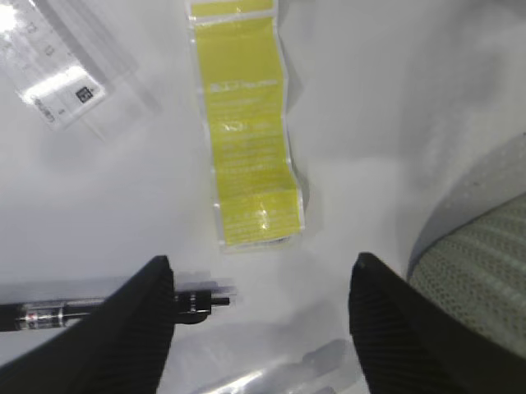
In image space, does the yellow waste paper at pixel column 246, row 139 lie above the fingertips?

yes

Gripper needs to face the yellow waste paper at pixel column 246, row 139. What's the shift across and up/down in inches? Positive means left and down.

0.2, -0.6

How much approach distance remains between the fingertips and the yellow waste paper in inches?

3.0

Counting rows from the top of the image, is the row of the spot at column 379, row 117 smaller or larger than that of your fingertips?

smaller

